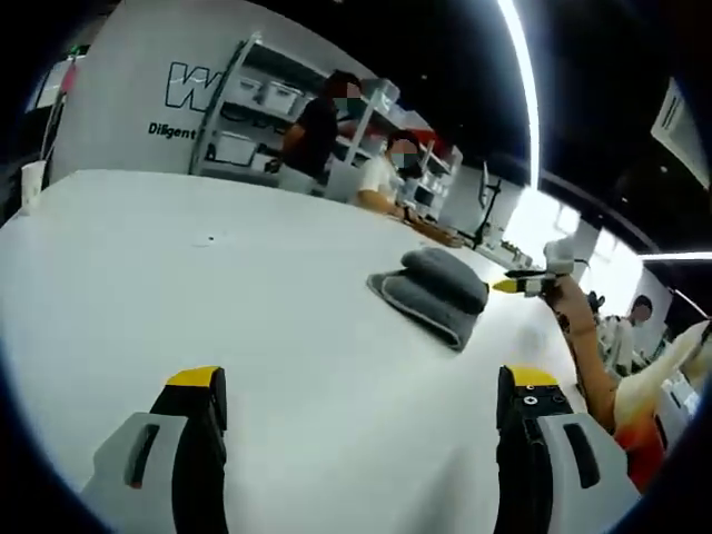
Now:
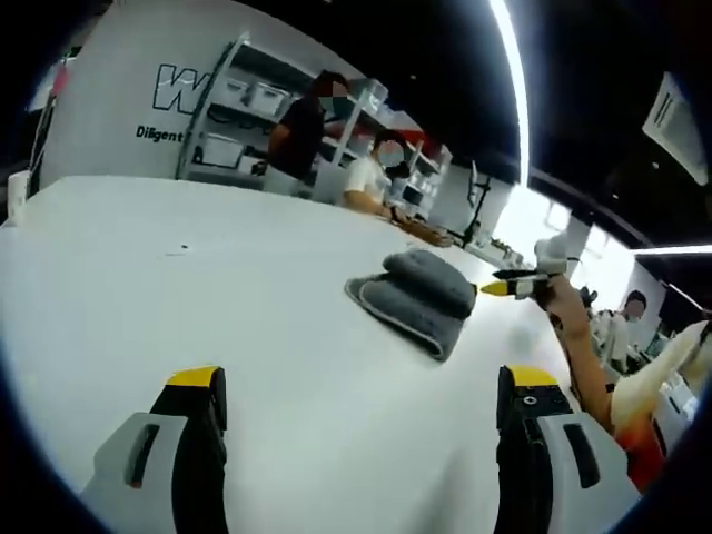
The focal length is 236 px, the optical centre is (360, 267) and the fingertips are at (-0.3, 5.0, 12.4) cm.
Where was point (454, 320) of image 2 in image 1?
[468, 316]
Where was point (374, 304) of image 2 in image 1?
[395, 297]
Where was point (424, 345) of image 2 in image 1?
[442, 336]
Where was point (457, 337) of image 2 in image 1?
[471, 332]
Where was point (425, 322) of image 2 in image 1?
[443, 316]
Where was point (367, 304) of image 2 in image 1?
[389, 297]
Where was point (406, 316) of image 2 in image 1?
[426, 309]
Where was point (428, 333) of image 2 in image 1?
[447, 325]
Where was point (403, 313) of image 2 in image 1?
[423, 306]
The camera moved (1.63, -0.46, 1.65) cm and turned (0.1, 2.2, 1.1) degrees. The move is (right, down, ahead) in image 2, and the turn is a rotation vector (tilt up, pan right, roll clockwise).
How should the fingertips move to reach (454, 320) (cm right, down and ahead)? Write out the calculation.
Match in image 1: (468, 316)
Lens distortion: small
With the camera's turn undone = (468, 316) rotated by (-0.1, -2.2, -1.1) degrees = (458, 314)
Parallax in y = 314 - 320 = -6 px, too small to triangulate
Depth by eye ~ 33.4 cm
Right of the camera ~ 14.4 cm
Down from the camera ~ 8.2 cm
Offset = (right, down, depth) - fingertips = (14.4, 8.2, 33.4) - (-0.3, 5.0, 12.4) = (14.7, 3.2, 21.0) cm
Between the fingers? no
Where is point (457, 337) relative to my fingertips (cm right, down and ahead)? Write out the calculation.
Match in image 1: (471, 332)
Lens distortion: too large to triangulate
Depth by eye ~ 30.0 cm
Right of the camera ~ 13.6 cm
Down from the camera ~ 9.9 cm
Offset = (right, down, depth) - fingertips = (13.6, 9.9, 30.0) - (-0.3, 5.0, 12.4) = (13.9, 4.9, 17.6) cm
Between the fingers? no
